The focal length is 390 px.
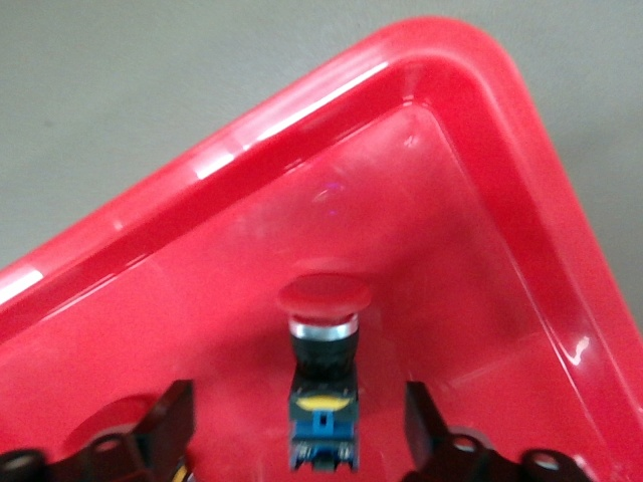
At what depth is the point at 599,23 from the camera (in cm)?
15.8

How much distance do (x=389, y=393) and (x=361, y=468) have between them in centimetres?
4.5

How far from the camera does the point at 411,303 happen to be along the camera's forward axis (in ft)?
0.591

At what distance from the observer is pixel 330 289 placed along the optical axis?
0.548ft

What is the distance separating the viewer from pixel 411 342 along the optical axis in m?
0.184

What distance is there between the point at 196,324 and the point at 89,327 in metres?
0.053

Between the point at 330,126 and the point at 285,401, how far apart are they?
0.433 feet

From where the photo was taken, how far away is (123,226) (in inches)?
5.87

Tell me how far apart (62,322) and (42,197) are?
6.1 centimetres

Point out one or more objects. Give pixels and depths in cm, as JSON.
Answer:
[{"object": "red tray", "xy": [301, 119], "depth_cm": 14.0}]

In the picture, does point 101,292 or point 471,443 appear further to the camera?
point 101,292

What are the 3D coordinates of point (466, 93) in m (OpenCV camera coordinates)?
(0.053, -0.056, 0.144)

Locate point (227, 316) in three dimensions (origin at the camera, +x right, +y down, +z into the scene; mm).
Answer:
(-46, 34, 184)

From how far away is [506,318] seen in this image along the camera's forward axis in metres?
0.180

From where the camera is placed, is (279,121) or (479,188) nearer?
(279,121)

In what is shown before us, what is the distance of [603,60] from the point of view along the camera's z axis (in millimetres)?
160

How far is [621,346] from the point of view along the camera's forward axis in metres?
0.154

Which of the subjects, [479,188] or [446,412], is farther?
[446,412]
